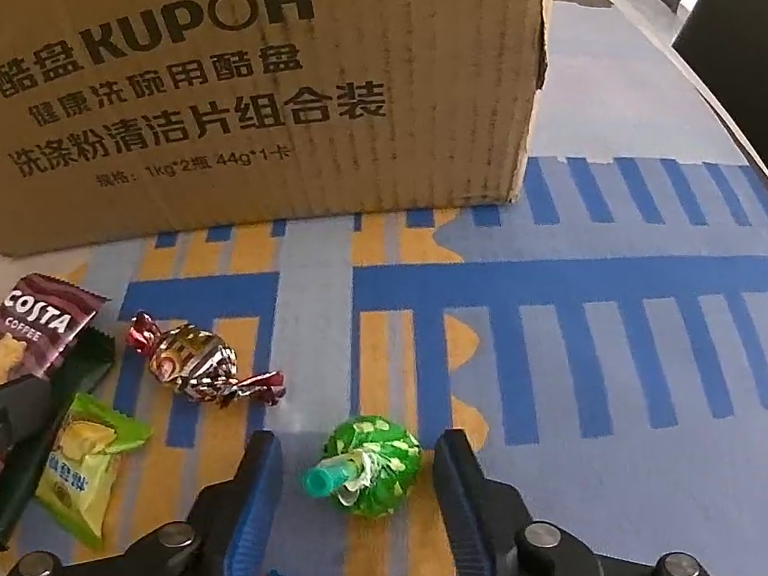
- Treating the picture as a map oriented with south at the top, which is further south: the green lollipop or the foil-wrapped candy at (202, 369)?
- The foil-wrapped candy.
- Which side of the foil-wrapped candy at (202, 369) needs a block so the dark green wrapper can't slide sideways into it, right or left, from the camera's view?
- Left.
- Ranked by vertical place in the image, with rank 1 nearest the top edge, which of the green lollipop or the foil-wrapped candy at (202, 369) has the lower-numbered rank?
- The foil-wrapped candy.
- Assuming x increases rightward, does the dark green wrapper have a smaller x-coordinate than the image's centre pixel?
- Yes.
